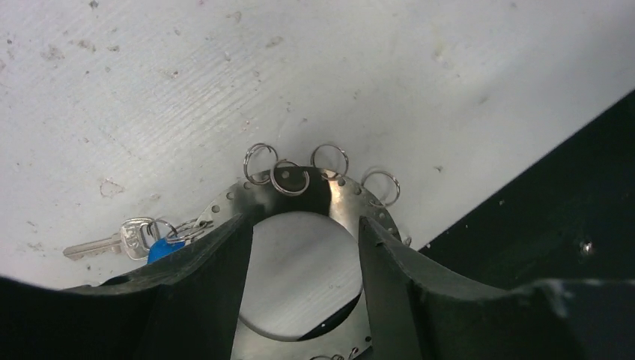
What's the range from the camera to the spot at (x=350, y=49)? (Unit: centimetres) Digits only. 18.5
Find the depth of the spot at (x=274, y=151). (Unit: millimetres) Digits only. 186
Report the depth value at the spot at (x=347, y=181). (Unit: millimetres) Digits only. 197
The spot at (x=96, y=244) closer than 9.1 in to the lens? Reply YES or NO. YES.
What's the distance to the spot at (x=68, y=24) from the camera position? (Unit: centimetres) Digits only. 16.3
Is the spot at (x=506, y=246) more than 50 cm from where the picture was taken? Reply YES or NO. NO.
